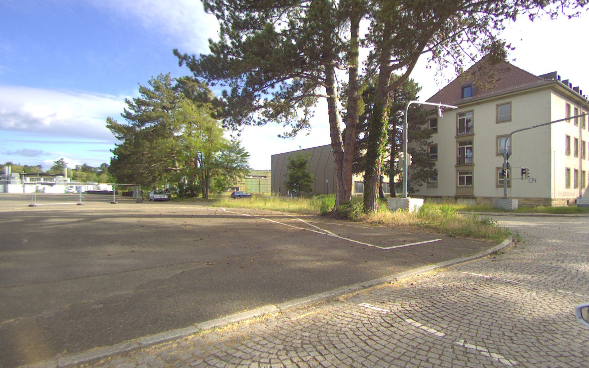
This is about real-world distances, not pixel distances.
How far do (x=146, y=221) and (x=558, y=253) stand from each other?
39.7 feet

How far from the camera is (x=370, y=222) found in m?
12.2

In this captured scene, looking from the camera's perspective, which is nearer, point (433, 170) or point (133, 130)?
point (433, 170)

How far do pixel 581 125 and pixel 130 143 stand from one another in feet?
187

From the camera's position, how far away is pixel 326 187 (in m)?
47.8

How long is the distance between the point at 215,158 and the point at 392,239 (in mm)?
34024

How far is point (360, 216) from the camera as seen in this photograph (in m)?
13.2

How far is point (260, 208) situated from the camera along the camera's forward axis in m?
18.1

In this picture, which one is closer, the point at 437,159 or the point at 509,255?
the point at 509,255

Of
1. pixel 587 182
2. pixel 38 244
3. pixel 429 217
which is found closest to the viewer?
pixel 38 244

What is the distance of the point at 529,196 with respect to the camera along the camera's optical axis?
31556mm

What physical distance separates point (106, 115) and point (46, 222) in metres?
37.0

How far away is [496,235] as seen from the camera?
357 inches

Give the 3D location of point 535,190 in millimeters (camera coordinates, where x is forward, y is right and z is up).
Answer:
(31166, 24618, -389)

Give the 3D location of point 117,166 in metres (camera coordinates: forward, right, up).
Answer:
(44.15, -26.20, 2.79)

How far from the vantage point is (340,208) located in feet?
46.3

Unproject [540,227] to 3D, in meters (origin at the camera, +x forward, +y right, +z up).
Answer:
(12.37, 9.99, -1.63)

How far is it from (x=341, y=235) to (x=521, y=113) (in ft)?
110

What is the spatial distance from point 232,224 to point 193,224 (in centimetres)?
130

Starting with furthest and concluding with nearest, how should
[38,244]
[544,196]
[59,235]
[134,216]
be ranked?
[544,196] > [134,216] > [59,235] > [38,244]

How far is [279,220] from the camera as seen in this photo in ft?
39.4

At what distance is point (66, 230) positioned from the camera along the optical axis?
8663mm

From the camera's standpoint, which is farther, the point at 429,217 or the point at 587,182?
the point at 587,182
